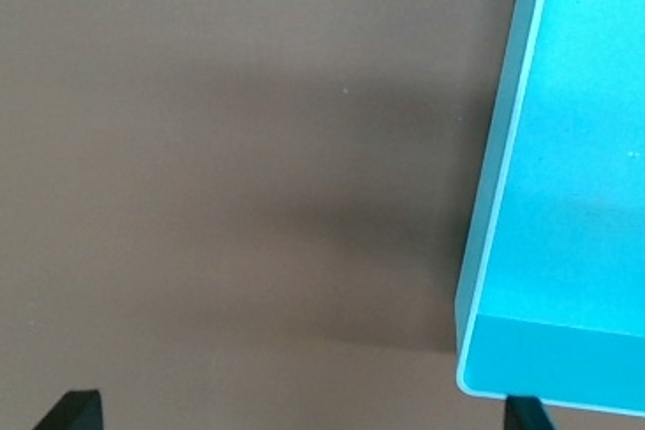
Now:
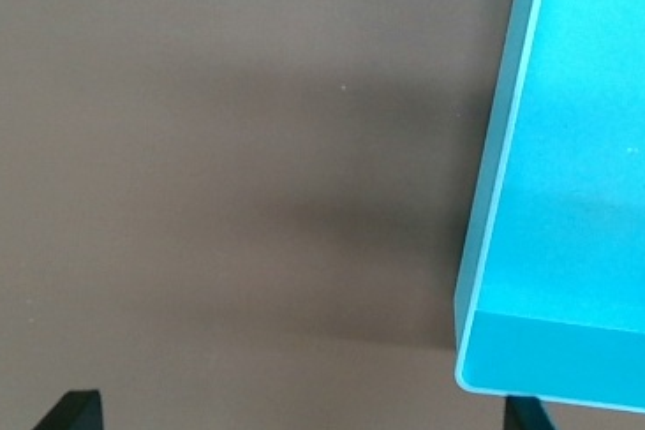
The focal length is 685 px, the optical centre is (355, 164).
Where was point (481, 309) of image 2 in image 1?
[483, 312]
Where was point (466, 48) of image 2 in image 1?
[467, 52]
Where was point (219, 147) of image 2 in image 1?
[221, 149]
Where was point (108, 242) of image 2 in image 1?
[109, 244]
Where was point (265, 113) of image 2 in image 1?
[267, 116]
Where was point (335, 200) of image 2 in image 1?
[337, 203]
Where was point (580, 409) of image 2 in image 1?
[580, 412]
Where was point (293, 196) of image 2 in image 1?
[294, 199]
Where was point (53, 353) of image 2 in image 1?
[54, 355]
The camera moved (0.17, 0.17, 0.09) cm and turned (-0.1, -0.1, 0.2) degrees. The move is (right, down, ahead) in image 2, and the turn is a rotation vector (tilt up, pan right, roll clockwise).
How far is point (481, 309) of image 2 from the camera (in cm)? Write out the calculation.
Match in image 1: (483, 312)
Lens distortion: small
Corrected for the turn = (483, 312) rotated by (0.1, 0.1, -0.2) degrees = (485, 310)
Shift in x = 485 - 481 = 4 px, too small to triangulate
Depth by eye: about 55.7 cm
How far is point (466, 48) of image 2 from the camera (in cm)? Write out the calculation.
Match in image 1: (467, 52)
Lens distortion: small
Corrected for the turn = (467, 52) rotated by (0.1, 0.1, -0.2) degrees = (468, 50)
Shift in x = 468 - 466 = 2 px, too small to triangulate
Depth by eye: about 49.9 cm
